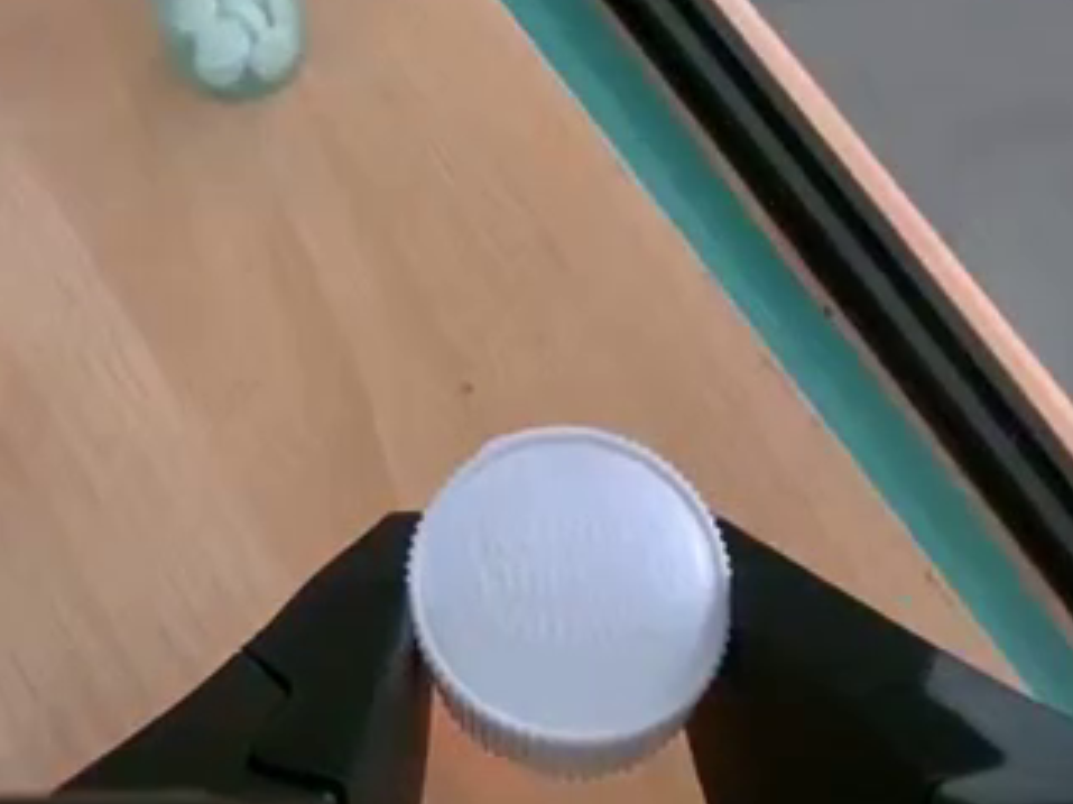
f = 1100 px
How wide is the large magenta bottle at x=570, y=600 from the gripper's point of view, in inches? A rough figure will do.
1 inch
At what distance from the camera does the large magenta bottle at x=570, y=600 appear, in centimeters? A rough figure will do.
8 centimeters
